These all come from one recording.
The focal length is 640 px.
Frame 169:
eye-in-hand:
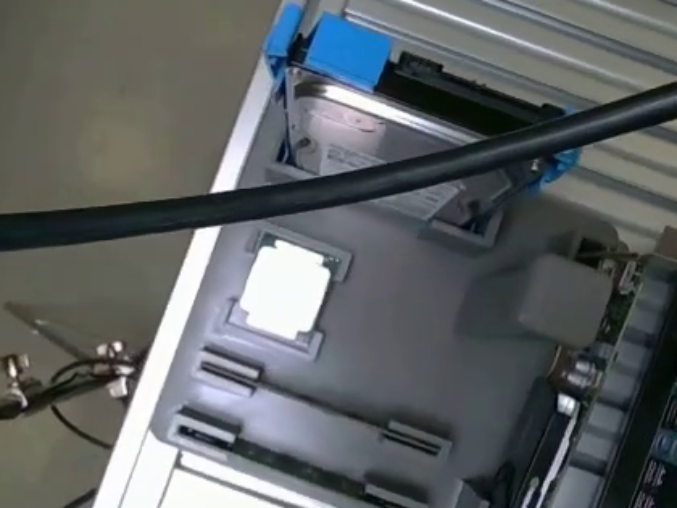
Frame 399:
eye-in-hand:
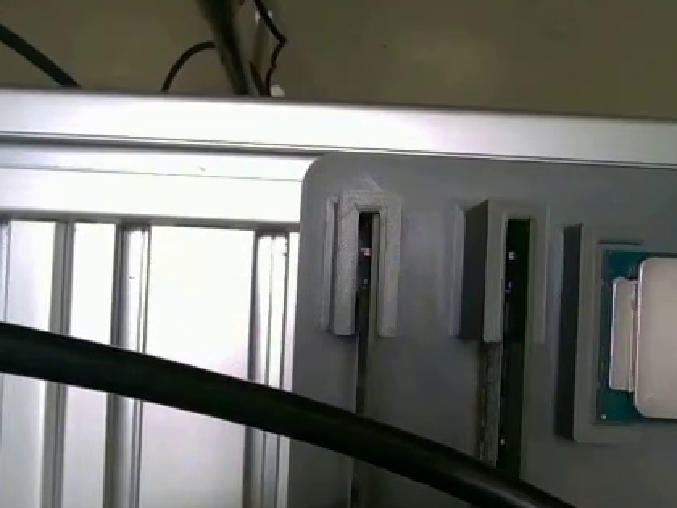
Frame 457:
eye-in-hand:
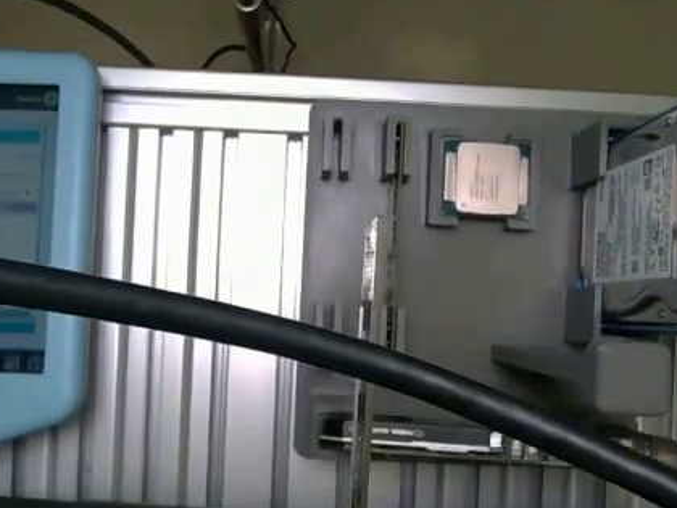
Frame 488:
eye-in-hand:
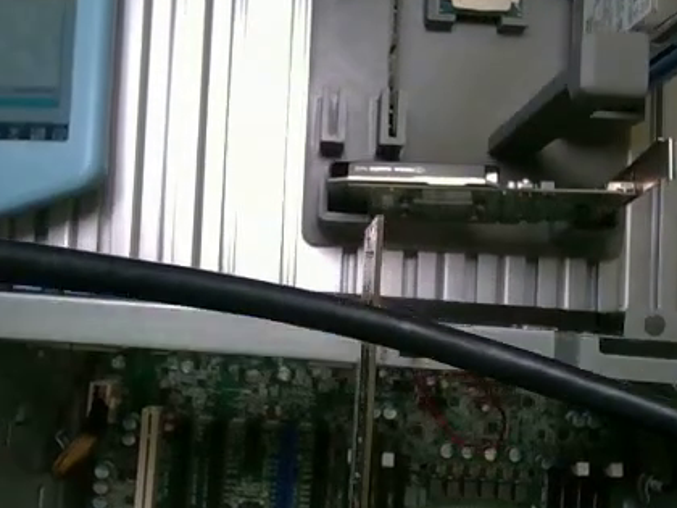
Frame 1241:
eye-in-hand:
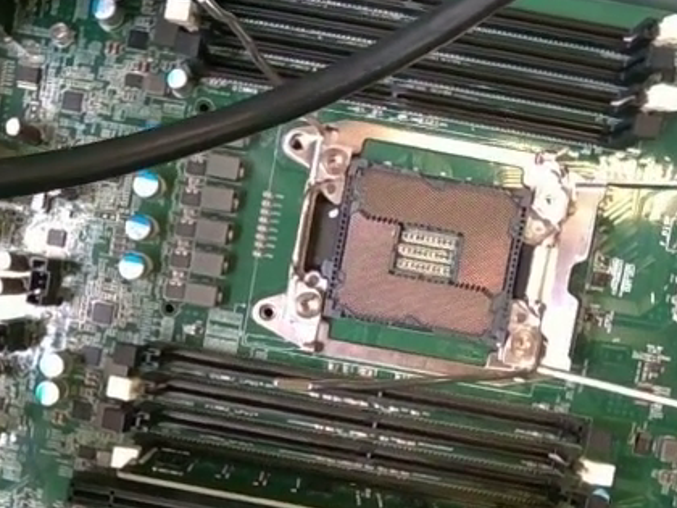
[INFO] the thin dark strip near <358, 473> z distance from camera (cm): 20.7
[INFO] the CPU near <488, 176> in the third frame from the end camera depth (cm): 38.0
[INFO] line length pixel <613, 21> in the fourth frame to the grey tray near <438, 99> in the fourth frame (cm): 10.6
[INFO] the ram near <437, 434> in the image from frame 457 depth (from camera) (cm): 30.6
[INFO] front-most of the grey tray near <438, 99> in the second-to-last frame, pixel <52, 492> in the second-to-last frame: pixel <52, 492> in the second-to-last frame
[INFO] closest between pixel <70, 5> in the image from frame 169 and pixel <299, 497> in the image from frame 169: pixel <299, 497> in the image from frame 169
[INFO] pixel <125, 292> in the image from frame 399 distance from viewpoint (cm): 18.2
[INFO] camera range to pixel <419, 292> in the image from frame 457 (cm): 38.5
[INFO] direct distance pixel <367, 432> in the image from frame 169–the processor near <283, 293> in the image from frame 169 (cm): 9.2
